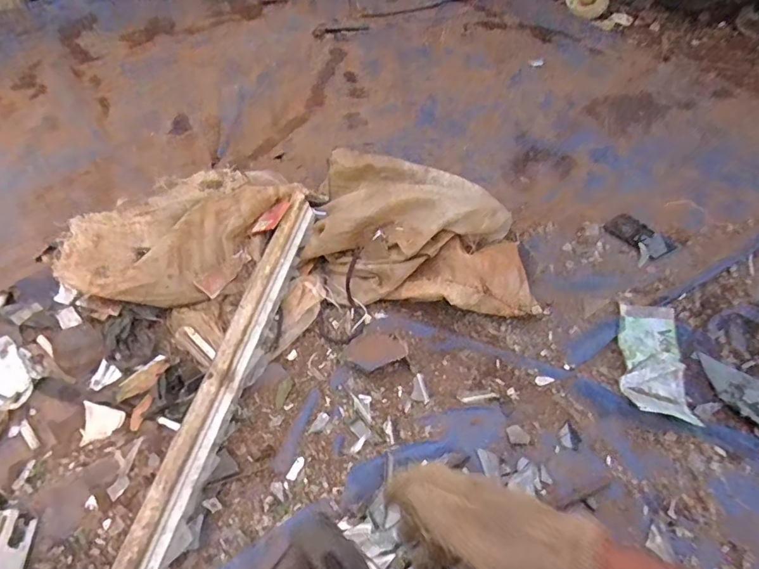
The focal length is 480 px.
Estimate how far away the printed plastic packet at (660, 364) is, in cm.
62.2
